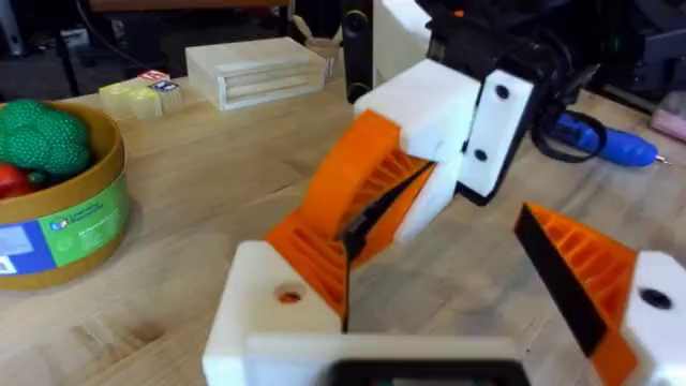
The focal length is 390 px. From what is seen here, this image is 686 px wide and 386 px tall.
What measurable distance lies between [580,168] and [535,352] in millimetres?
355

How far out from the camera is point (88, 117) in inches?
13.38

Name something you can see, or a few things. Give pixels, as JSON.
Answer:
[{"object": "screwdriver", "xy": [595, 139]}]

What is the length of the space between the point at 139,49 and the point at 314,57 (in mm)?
1055

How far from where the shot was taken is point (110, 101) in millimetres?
511

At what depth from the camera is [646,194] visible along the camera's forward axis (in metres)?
0.54

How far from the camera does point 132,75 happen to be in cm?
145.1

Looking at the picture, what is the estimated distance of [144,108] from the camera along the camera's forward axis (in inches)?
20.31

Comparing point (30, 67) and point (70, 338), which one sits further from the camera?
point (30, 67)

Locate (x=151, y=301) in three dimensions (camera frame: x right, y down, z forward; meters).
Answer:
(-0.152, 0.085, 0.316)

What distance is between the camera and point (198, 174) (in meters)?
0.45

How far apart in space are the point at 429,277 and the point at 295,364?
0.993 ft

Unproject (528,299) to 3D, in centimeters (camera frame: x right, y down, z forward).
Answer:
(17.9, 9.7, 36.9)

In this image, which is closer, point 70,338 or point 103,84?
point 70,338

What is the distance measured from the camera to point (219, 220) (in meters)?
0.40

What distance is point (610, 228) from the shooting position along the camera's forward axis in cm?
47.2

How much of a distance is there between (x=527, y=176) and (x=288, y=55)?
0.41 metres

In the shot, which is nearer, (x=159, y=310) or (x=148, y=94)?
(x=159, y=310)
